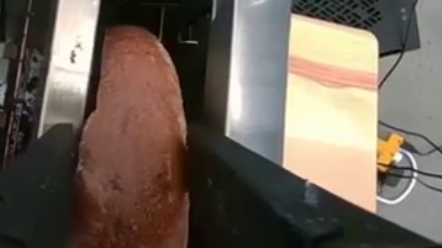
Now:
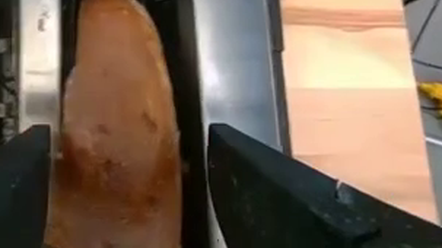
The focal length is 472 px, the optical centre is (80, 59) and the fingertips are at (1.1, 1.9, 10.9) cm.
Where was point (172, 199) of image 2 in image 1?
out of view
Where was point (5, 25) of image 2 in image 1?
[5, 29]
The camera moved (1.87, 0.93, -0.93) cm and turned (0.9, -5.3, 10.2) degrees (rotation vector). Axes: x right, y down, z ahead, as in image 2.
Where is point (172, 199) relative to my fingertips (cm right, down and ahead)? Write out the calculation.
Match in image 1: out of view, so can't triangulate
Depth ~ 11.3 cm
Right of the camera = (x - centre x) * depth / focal length = (172 - 80) * 11.3 / 472 = 2.2 cm
Down from the camera = (y - centre y) * depth / focal length = (199 - 59) * 11.3 / 472 = 3.4 cm
Offset = (right, down, depth) - fingertips = (2.2, 3.4, 11.3) - (1.1, 1.9, 10.9) = (1.1, 1.5, 0.4) cm
Between the fingers? maybe
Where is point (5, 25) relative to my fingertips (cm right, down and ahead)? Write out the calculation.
Match in image 1: (5, 29)
Lens distortion: small
Without the rotation = (5, 29) rotated by (-0.9, 5.3, -10.2) degrees = (46, 46)
Shift in x = 46 - 5 = 41 px
Pixels from centre = 46 - 80 = -34 px
Depth = (focal length * move right - pixels from centre * move ahead) / shift = (472 * 1.87 - (-34) * (-0.93)) / 41 = (882.64 - 31.62) / 41 = 851.02 / 41 = 20.8 cm
Right of the camera = (x - centre x) * depth / focal length = (5 - 80) * 20.8 / 472 = -3.3 cm
Down from the camera = (y - centre y) * depth / focal length = (25 - 59) * 20.8 / 472 = -1.5 cm
Offset = (right, down, depth) - fingertips = (-3.3, -1.5, 20.8) - (1.1, 1.9, 10.9) = (-4.4, -3.4, 9.9) cm
Between the fingers? no
